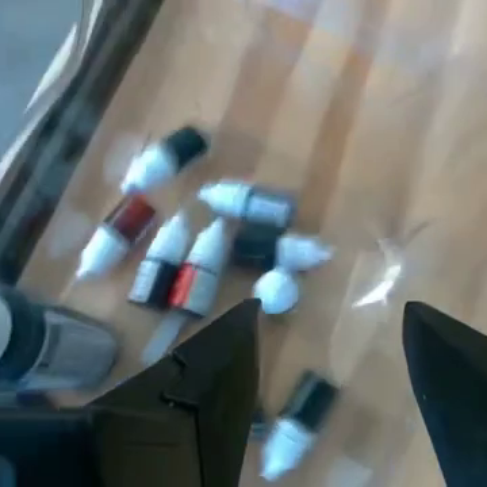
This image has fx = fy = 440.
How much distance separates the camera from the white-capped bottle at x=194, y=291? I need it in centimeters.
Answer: 19.8cm
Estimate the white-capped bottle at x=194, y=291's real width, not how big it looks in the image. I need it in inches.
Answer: 0.7in
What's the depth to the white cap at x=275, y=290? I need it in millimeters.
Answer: 200mm
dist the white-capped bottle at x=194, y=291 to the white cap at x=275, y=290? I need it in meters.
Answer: 0.037m
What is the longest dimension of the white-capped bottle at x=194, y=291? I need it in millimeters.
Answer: 47mm
